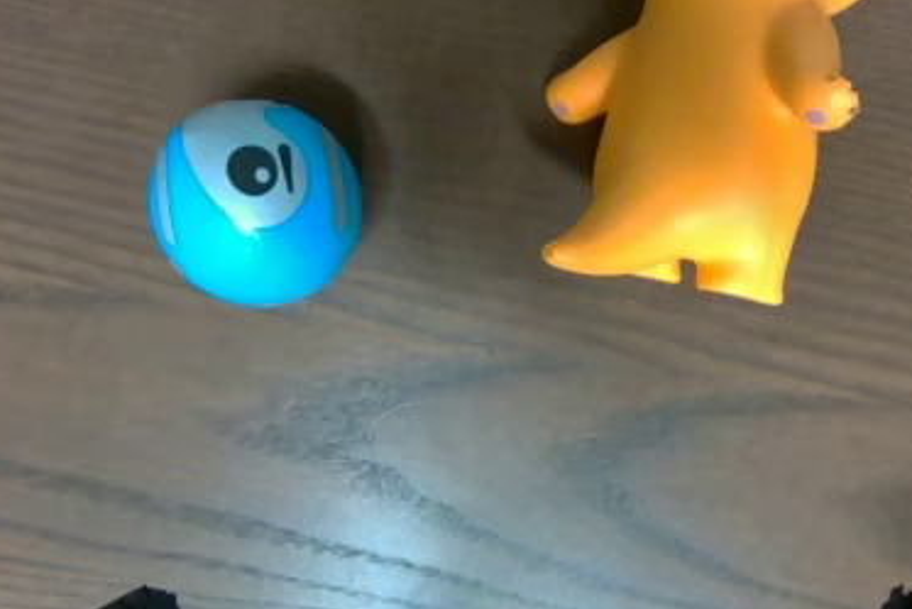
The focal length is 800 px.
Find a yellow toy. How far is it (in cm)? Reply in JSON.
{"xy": [717, 86], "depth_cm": 20.6}
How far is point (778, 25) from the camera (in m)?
0.202
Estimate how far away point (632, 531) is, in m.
0.279
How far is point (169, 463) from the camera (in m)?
0.269
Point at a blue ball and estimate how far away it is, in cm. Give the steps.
Location: (255, 184)
Edges: (150, 204), (360, 204)
Size in pixels = 360 - 150 = 210 px
Physical size ≈ 5.6 cm
Distance = focal length * physical size / size in pixels = 800 * 5.6 / 210 = 21.3 cm
